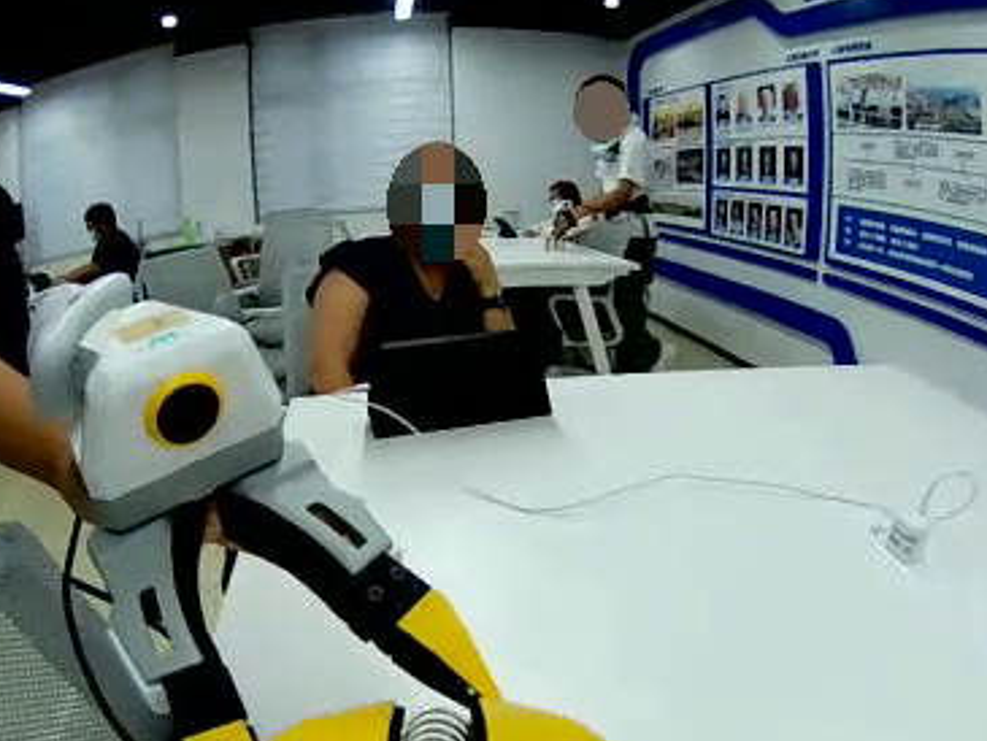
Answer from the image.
Prompt: Would the lens need a shorter focus distance for the seated person at column 398, row 301 than for the laptop at column 461, row 385?
Response: no

Prompt: Dragging both straight at the camera, does the laptop at column 461, row 385 reach it before the seated person at column 398, row 301?
Response: yes

